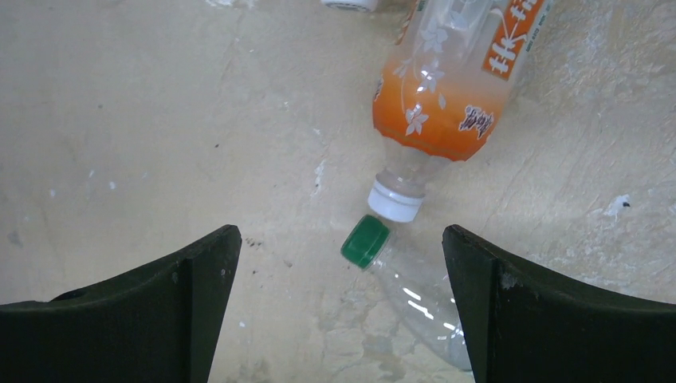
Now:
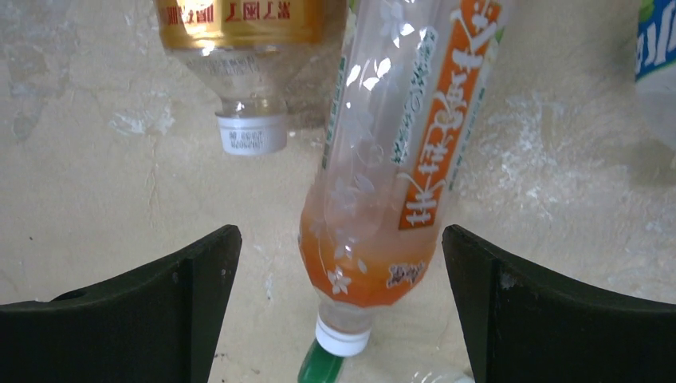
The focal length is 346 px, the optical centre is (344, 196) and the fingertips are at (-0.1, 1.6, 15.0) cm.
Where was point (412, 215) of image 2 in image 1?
[495, 59]
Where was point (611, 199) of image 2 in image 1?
[664, 107]
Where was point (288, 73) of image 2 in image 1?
out of view
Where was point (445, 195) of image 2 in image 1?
[522, 55]
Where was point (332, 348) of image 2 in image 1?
[385, 210]
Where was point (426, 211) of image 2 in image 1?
[505, 61]
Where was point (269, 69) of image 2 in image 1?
out of view
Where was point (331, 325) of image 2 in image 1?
[388, 186]
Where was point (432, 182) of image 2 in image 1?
[517, 32]
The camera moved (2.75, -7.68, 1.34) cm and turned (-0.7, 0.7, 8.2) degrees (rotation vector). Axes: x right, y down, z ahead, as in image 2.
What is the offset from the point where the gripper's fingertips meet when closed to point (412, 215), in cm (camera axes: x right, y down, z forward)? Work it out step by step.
Same point in image 1: (495, 59)
Lens distortion: small
Without the rotation = (495, 59) rotated by (0.7, -0.7, -8.2) degrees = (469, 35)
Parallax in y = 35 - 215 = -180 px
Pixels from centre = 35 - 196 = -161 px
Depth = (focal length · move down - pixels from centre · move ahead) / parallax = (346 · (-7.68) - (-161) · 1.34) / (-180) = (-2657.28 - (-215.74)) / (-180) = -2441.54 / (-180) = 13.6 cm
Right of the camera = (x - centre x) · depth / focal length = (412 - 344) · 13.6 / 346 = 2.7 cm
Down from the camera = (y - centre y) · depth / focal length = (215 - 196) · 13.6 / 346 = 0.7 cm
Offset = (right, down, depth) - fingertips = (2.7, 0.7, 13.6) - (-0.1, 1.6, 15.0) = (2.8, -0.9, -1.4) cm
Between the fingers? maybe
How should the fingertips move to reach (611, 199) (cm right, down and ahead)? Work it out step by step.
Same point in image 1: (664, 107)
Lens distortion: small
Without the rotation = (664, 107) rotated by (0.7, -0.7, -8.2) degrees = (641, 59)
Parallax in y = 59 - 199 = -140 px
Pixels from centre = 59 - 196 = -137 px
Depth = (focal length · move down - pixels from centre · move ahead) / parallax = (346 · (-7.68) - (-137) · 1.34) / (-140) = (-2657.28 - (-183.58)) / (-140) = -2473.7 / (-140) = 17.7 cm
Right of the camera ≈ 13.9 cm
Down from the camera ≈ 0.2 cm
Offset = (right, down, depth) - fingertips = (13.9, 0.2, 17.7) - (-0.1, 1.6, 15.0) = (14.0, -1.4, 2.7) cm
Between the fingers? no
